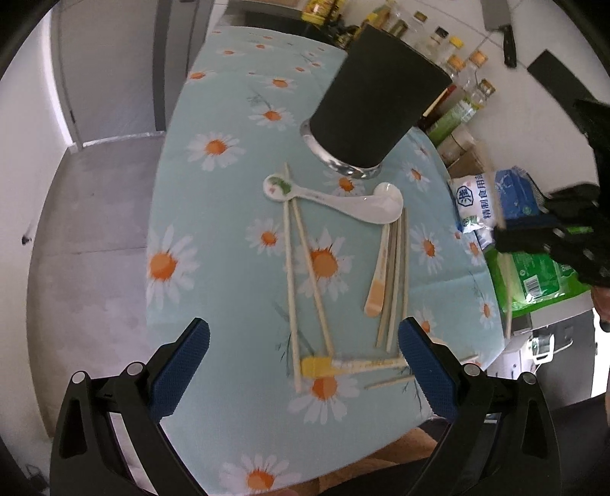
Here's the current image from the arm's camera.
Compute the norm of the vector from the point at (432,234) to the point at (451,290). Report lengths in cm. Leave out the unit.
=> 8.0
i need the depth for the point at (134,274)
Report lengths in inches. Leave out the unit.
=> 34.1
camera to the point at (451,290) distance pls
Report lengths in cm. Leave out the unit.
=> 26.1
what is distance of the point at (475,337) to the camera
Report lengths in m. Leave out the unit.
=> 0.251
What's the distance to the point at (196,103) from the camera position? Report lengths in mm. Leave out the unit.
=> 229
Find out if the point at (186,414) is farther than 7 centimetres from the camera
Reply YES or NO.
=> YES
